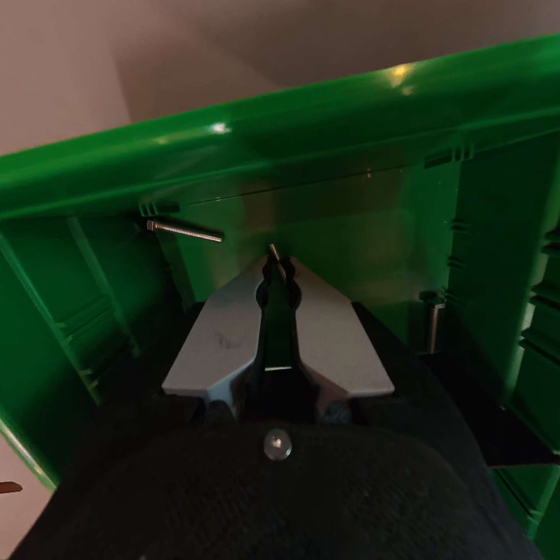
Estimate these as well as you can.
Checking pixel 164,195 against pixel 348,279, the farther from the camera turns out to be pixel 348,279.
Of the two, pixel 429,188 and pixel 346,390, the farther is pixel 429,188.
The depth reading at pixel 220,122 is 1.7 inches.
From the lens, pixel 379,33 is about 4.5 inches away.
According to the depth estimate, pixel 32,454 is 3.2 inches from the camera.
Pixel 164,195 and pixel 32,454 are 4.0 inches apart.
